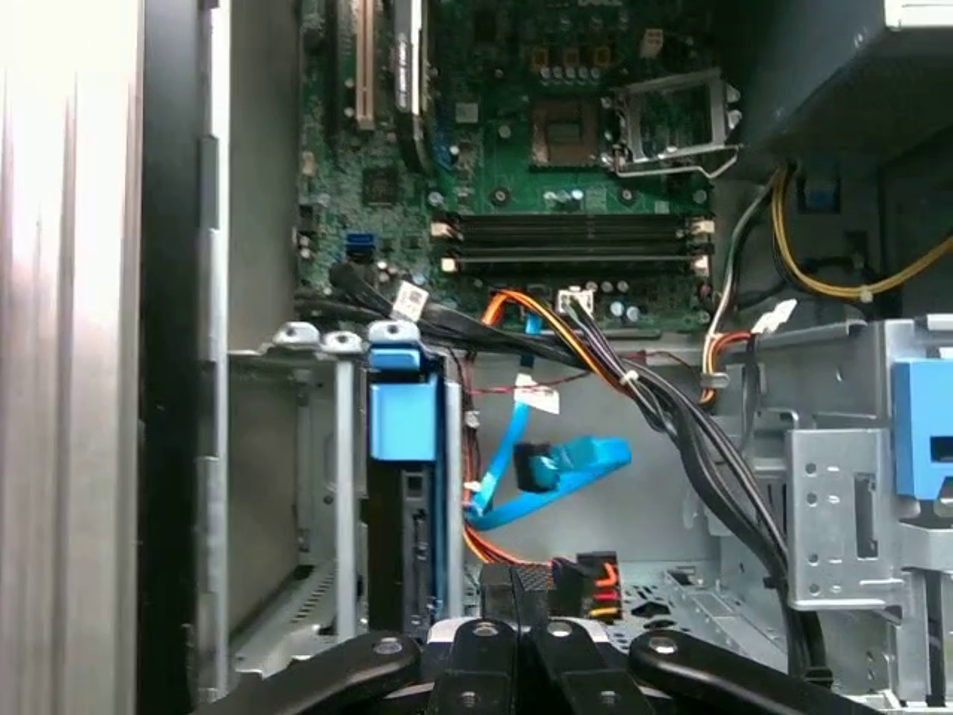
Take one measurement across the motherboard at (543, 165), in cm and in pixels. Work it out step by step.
Actual size ~ 24.2 cm
Opposite edges: (301, 161), (719, 169)
Size in the image = sqrt((719 - 301)**2 + (169 - 161)**2) = 418 px
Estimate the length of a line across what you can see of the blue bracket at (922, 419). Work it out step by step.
Actual size ~ 4.5 cm
Opposite edges: (922, 359), (922, 499)
Size in the image = 499 - 359 = 140 px
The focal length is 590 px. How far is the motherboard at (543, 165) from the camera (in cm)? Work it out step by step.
Distance from the camera = focal length * actual size / size in the image = 590 * 24.2 / 418 = 34.2 cm
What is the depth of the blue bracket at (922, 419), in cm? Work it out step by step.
Distance from the camera = focal length * actual size / size in the image = 590 * 4.5 / 140 = 19.0 cm
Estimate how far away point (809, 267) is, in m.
0.355
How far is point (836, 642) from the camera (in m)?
0.220
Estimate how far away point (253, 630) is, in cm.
24.5
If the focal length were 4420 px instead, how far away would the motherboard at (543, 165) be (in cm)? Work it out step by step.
Distance from the camera = focal length * actual size / size in the image = 4420 * 24.2 / 418 = 255.9 cm
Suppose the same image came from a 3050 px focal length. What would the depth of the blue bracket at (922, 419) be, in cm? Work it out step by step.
Distance from the camera = focal length * actual size / size in the image = 3050 * 4.5 / 140 = 98.0 cm
